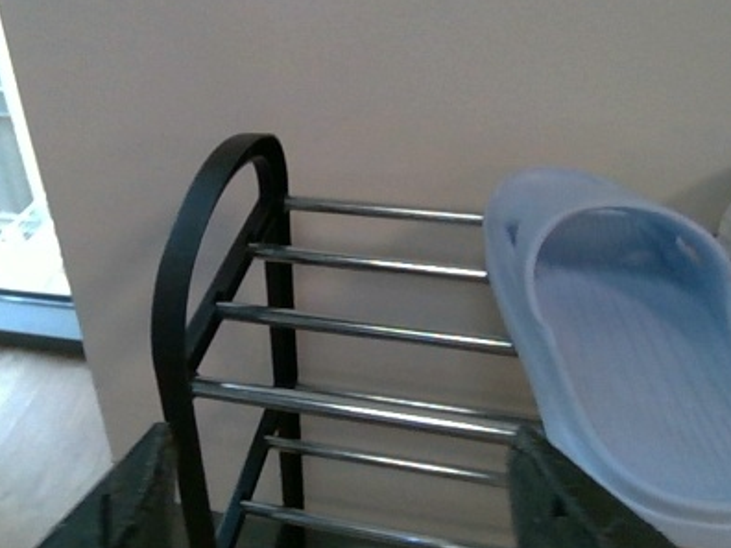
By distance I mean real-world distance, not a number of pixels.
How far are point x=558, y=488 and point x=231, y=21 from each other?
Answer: It comes to 41.4 centimeters.
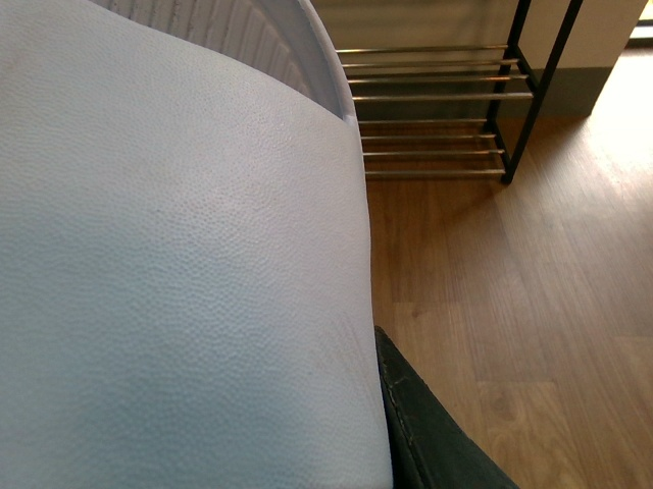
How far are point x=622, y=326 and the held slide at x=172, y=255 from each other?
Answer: It comes to 72.1 centimeters.
